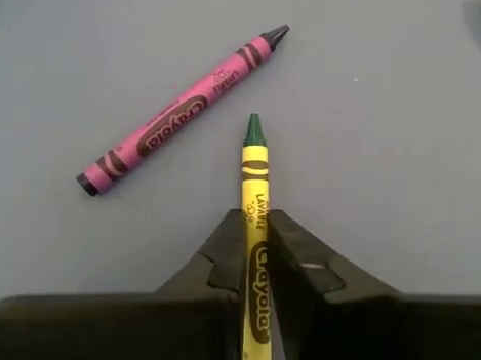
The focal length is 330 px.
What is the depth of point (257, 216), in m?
0.101
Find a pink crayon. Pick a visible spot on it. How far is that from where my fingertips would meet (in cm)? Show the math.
Where the fingertips would meet: pixel (260, 231), depth ≈ 10.9 cm
Pink crayon: pixel (181, 112), depth ≈ 10.8 cm
Ahead = object depth - fingertip depth = 10.8 - 10.9 = -0.1 cm
Right of the fingertips ≈ -2.6 cm
Down from the fingertips ≈ -3.9 cm
Straight-line distance = √(ahead² + right² + down²) = √((-0.1)² + (-2.6)² + (-3.9)²) = 4.7 cm
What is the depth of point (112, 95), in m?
0.113
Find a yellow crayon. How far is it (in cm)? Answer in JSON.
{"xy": [255, 170], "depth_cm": 10.5}
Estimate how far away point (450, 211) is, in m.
0.112
